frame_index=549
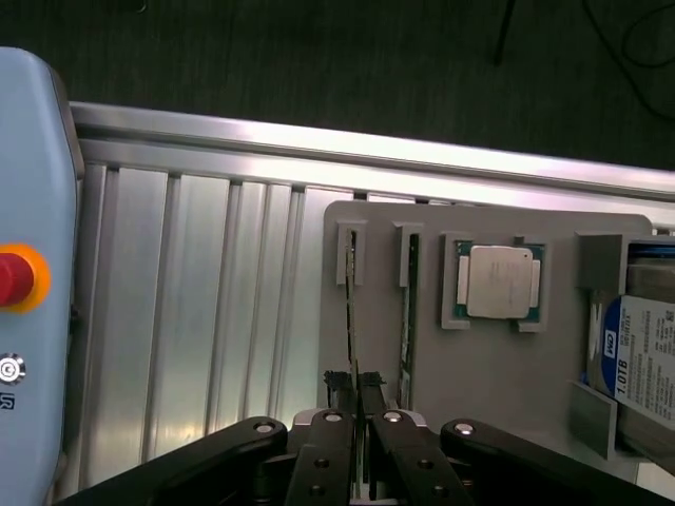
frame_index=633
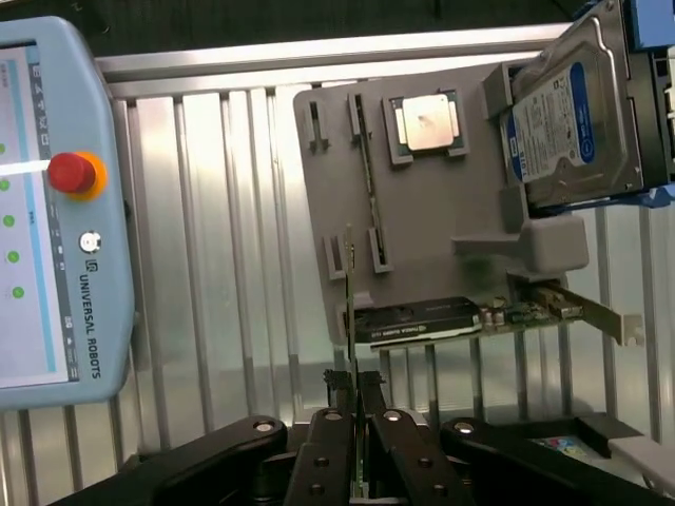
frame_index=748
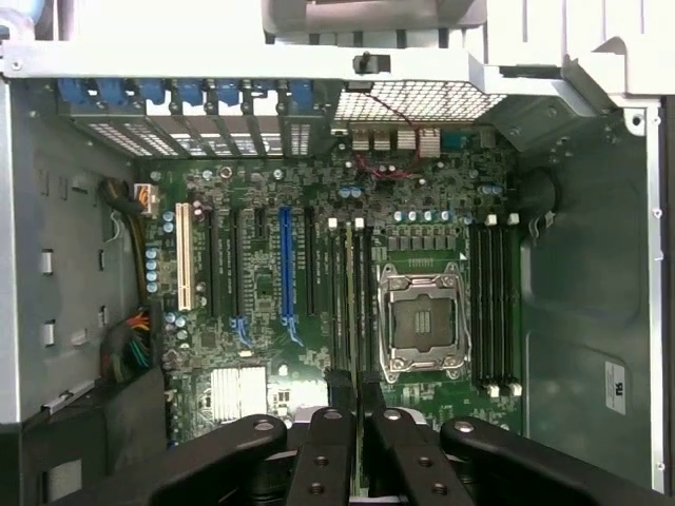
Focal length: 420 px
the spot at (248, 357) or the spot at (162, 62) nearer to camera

The spot at (162, 62).

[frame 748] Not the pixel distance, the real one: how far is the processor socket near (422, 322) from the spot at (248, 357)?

Approx. 15.2 cm.

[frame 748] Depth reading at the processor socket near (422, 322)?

Approx. 36.0 cm.

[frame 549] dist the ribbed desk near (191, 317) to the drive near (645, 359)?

Approx. 25.7 cm.

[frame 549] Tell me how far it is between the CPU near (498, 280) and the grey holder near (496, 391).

Approx. 7.3 cm.

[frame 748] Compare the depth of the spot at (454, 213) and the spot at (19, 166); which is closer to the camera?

The spot at (19, 166).

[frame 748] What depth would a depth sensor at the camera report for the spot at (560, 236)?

Approx. 31.8 cm.

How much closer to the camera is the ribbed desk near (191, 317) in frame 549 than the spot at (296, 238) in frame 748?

8.7 cm.

